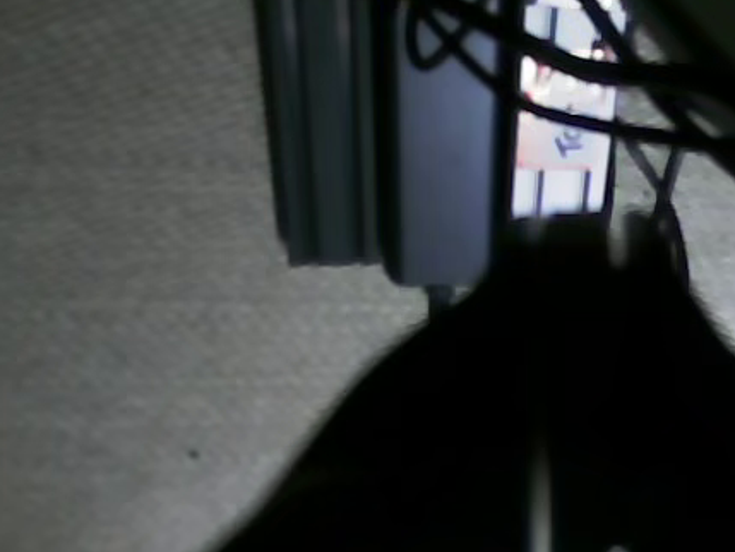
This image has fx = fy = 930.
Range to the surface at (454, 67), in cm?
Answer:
About 57.3 cm
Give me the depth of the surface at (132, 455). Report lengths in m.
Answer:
About 0.787 m
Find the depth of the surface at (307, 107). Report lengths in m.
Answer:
About 0.605 m
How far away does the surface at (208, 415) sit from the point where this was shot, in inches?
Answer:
About 30.1 in
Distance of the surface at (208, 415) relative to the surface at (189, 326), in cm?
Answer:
About 8.3 cm
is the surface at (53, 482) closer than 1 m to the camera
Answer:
Yes
